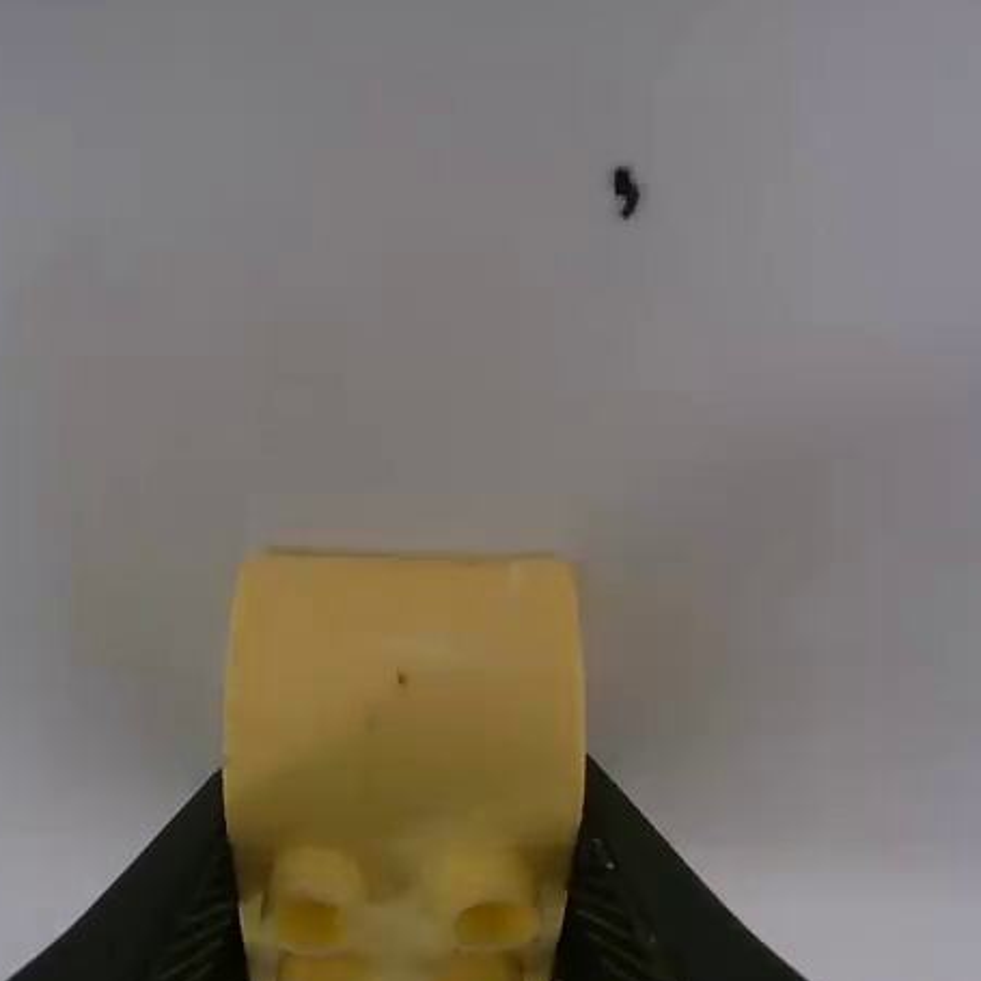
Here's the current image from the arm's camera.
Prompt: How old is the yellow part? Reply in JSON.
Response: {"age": null, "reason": "can't tell from the photo"}

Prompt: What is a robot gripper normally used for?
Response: It is normally used for grasping and moving objects.

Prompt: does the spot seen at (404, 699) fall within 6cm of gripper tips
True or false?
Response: True.

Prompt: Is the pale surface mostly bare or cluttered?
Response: The pale surface is mostly bare, with just a small dark mark on it.

